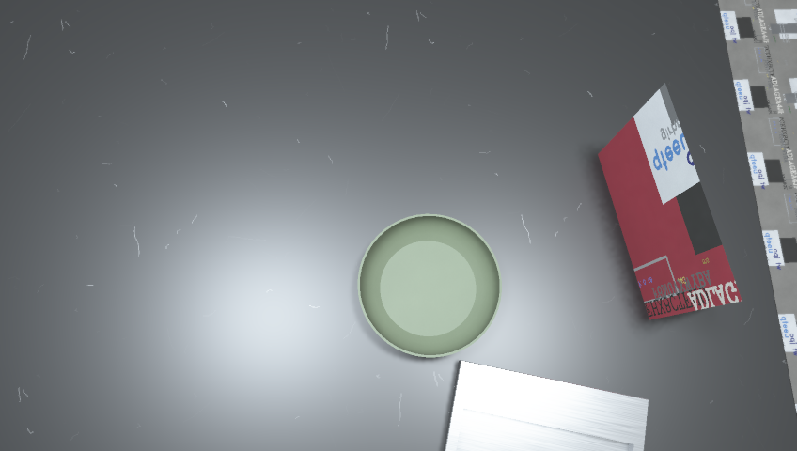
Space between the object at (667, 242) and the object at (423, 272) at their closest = 4 inches
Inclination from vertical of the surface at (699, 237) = 0°
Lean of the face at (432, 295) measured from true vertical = 90°
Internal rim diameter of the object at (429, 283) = 3 inches
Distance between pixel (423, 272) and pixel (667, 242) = 6 inches
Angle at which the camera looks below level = 76°
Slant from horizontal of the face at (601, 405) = 0°
